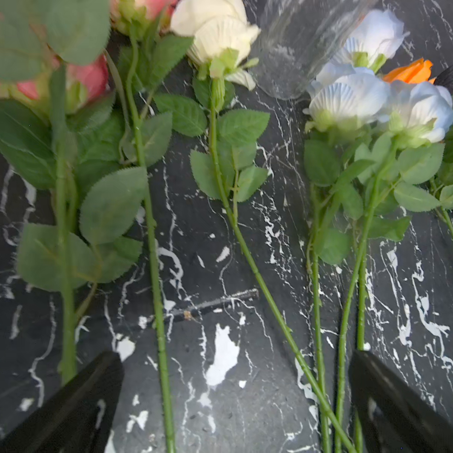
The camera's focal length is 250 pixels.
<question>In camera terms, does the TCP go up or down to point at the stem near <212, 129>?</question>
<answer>Up</answer>
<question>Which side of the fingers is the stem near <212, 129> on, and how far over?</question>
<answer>23 millimeters to the left</answer>
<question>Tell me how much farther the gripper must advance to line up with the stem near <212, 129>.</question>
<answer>172 millimeters</answer>
